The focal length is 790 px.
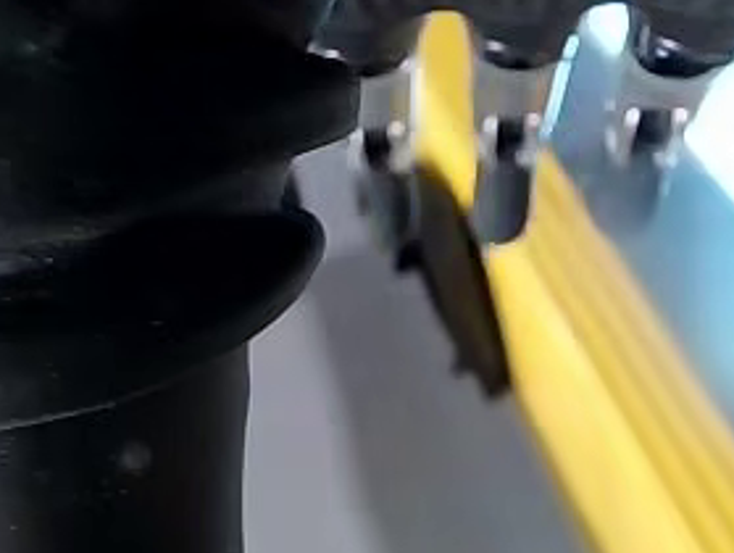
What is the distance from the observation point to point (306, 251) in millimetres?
70

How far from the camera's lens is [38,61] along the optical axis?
51 millimetres

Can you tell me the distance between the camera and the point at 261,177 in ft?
0.21

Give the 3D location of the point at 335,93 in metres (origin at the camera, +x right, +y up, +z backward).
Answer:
(-0.003, 0.015, -0.068)

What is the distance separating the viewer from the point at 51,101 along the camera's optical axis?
5.0 centimetres

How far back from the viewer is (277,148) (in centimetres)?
6.2

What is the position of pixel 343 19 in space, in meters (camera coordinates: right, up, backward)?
(-0.003, 0.034, -0.111)

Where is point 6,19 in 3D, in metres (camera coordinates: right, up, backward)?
(-0.021, 0.015, -0.049)

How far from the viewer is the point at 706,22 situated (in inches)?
4.56

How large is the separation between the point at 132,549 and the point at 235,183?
0.03 m

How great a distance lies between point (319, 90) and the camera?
0.07 m

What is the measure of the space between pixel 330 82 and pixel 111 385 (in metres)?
0.03

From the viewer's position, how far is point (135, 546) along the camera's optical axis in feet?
0.22

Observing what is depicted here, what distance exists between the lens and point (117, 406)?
0.06m
